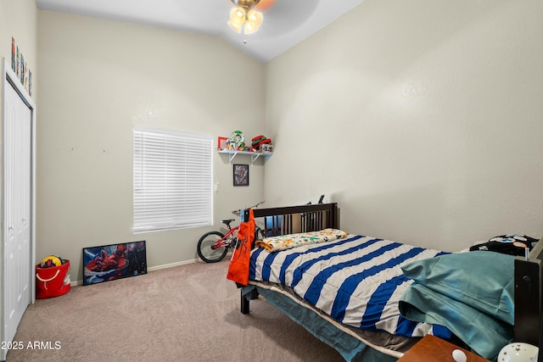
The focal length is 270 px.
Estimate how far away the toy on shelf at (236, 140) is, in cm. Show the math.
Edges: (236, 130), (236, 150)
Real size ≈ 29.7 cm
Size in pixels = 150 - 130 = 20 px
Depth = focal length * real size / size in pixels = 270 * 29.7 / 20 = 400.9 cm
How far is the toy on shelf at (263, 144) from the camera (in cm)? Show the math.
Edges: (251, 143), (272, 143)
Real size ≈ 32.5 cm
Size in pixels = 272 - 251 = 21 px
Depth = focal length * real size / size in pixels = 270 * 32.5 / 21 = 417.9 cm
